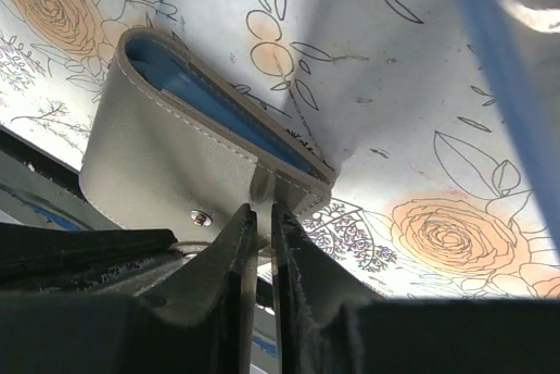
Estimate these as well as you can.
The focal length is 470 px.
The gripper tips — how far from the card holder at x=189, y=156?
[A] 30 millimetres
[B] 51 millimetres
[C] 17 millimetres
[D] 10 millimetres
A
